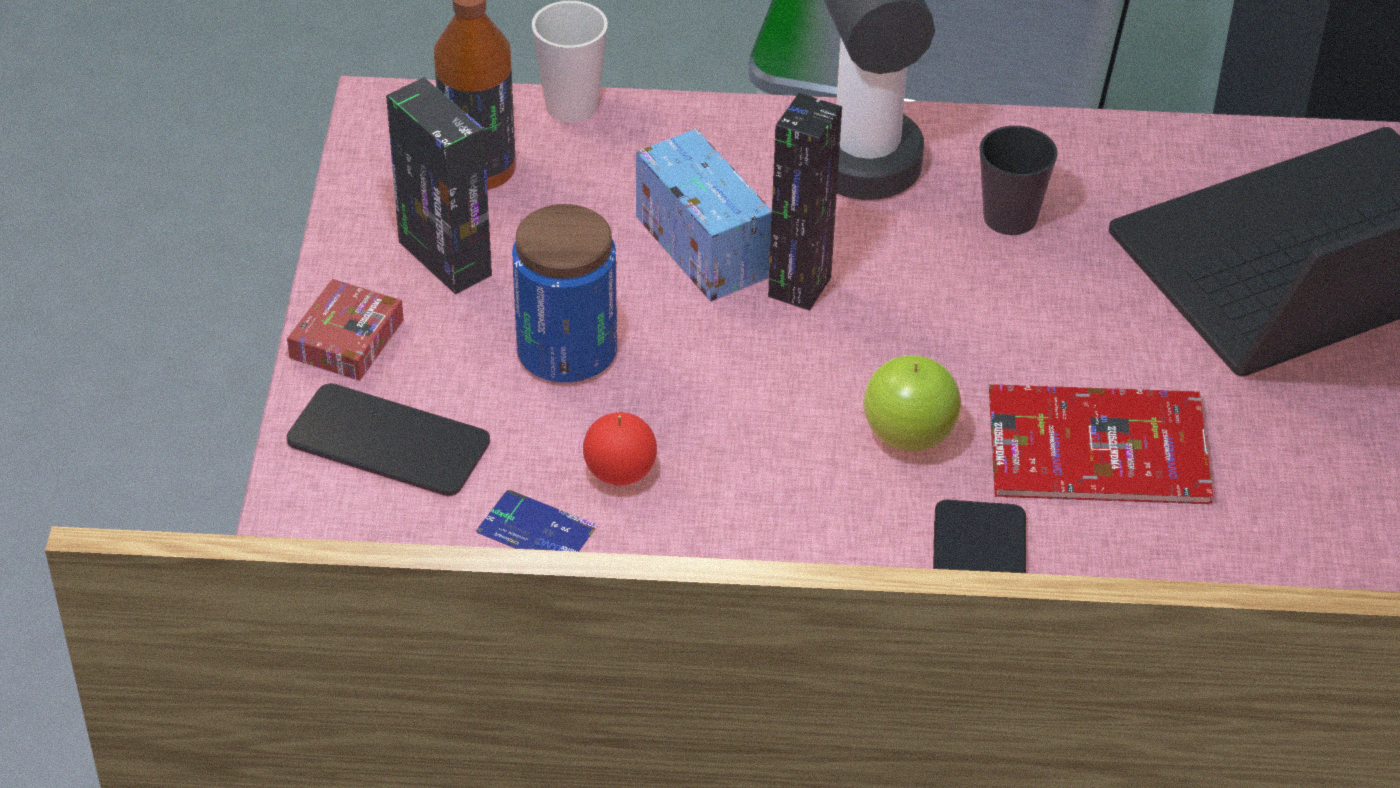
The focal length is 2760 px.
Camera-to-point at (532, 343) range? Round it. approx. 2.4m
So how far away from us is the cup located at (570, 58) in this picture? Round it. approx. 2.6m
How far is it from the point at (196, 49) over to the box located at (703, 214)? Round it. approx. 1.9m
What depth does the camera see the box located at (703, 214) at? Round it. approx. 2.4m
